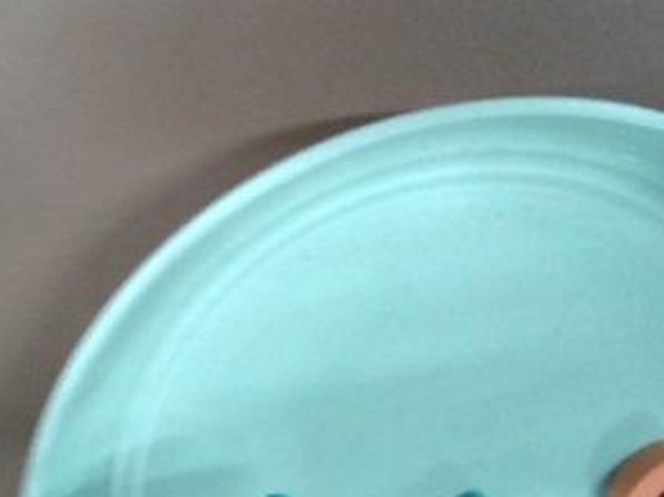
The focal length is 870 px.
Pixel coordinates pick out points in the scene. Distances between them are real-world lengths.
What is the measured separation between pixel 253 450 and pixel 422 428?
0.129 ft

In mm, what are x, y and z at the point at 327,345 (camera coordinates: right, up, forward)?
(-1, -21, 192)

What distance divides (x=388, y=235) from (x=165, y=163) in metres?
0.049

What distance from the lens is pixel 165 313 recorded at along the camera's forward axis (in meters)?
0.172

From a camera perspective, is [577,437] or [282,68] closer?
[282,68]

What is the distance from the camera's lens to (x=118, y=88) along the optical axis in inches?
6.82

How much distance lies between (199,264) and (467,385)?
71 millimetres

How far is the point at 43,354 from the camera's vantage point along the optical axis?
0.188 m

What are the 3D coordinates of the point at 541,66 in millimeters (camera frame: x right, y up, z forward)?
(44, 38, 184)

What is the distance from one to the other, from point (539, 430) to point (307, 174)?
9.1 cm

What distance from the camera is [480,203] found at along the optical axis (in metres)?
0.186

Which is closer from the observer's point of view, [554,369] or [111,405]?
[111,405]

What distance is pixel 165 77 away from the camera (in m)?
0.174

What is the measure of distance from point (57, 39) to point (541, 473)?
14.7cm

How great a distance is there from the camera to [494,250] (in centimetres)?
19.0

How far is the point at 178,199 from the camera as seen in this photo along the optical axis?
0.596ft

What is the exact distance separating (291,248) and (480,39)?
0.191 ft

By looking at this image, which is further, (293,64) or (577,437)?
(577,437)

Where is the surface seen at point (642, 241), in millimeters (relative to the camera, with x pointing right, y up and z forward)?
(69, 1, 193)

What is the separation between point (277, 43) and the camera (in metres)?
0.175

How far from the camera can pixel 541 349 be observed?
20.0cm
